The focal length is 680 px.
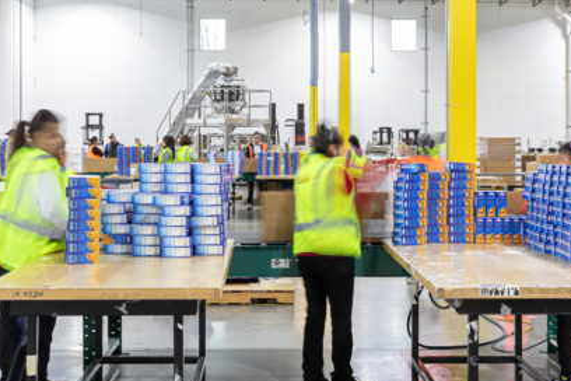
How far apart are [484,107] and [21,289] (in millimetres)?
30462

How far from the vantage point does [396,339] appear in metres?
6.70

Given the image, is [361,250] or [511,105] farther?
[511,105]

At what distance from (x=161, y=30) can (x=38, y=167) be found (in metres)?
26.9

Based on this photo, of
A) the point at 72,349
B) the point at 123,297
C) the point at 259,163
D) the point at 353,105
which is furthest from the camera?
the point at 353,105

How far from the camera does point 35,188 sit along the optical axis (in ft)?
13.4

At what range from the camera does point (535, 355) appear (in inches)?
248

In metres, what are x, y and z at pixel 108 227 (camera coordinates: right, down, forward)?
(-1.12, 0.23, 4.33)

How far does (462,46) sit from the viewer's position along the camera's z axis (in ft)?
21.7

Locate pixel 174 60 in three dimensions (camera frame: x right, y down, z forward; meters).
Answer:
(-4.93, -5.75, 29.76)

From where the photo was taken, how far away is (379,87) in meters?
30.8

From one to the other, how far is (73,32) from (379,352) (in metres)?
26.8

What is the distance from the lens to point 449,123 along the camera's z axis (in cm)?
669

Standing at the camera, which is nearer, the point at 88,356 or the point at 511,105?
the point at 88,356

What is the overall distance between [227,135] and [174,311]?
60.7ft

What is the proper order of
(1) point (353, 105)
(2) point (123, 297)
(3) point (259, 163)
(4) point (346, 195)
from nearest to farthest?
(2) point (123, 297) < (4) point (346, 195) < (3) point (259, 163) < (1) point (353, 105)

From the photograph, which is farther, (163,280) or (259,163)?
(259,163)

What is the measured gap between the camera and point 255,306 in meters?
8.05

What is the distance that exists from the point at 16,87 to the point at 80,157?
1073 cm

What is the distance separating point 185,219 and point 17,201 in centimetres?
101

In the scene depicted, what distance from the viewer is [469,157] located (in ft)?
21.8

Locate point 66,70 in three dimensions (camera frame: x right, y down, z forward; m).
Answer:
(-9.63, -5.27, 29.51)

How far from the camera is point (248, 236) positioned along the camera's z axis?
5497mm
